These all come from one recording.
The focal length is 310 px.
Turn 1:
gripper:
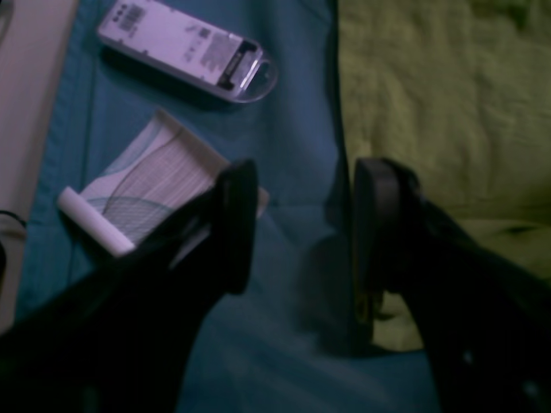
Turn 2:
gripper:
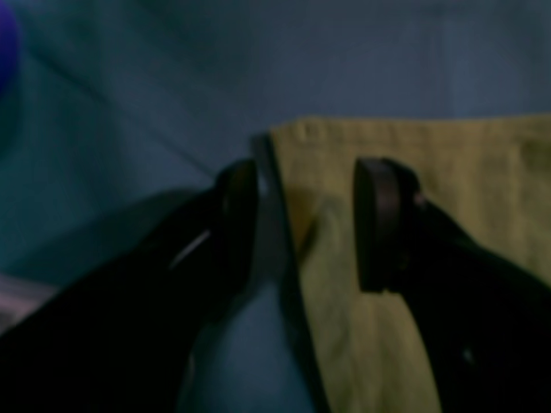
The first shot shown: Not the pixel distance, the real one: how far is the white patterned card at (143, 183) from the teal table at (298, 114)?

128 millimetres

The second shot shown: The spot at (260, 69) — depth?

133 millimetres

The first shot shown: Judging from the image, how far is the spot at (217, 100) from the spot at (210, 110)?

10 millimetres

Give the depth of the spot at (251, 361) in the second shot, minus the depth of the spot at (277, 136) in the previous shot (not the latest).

-102 millimetres

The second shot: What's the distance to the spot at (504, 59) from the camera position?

128 millimetres

